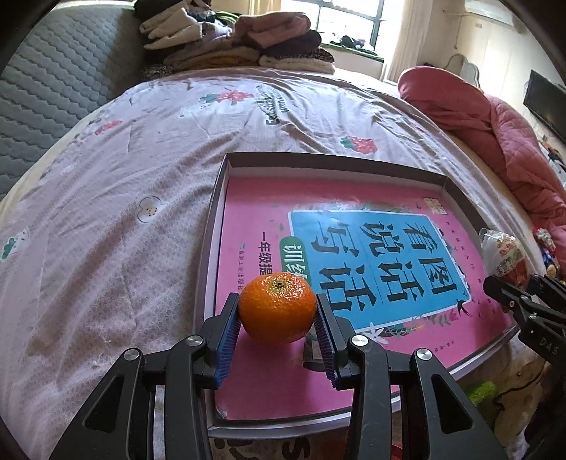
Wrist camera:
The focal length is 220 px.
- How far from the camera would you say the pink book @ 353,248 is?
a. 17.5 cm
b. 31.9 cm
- a. 17.5 cm
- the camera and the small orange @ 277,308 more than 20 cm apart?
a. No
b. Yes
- a. No
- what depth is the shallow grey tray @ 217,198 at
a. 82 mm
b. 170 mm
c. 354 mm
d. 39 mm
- b. 170 mm
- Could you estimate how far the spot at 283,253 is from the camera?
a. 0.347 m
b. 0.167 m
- b. 0.167 m
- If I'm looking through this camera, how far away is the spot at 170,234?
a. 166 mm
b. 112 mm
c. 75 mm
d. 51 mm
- a. 166 mm
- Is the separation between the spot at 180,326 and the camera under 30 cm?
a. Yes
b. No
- a. Yes
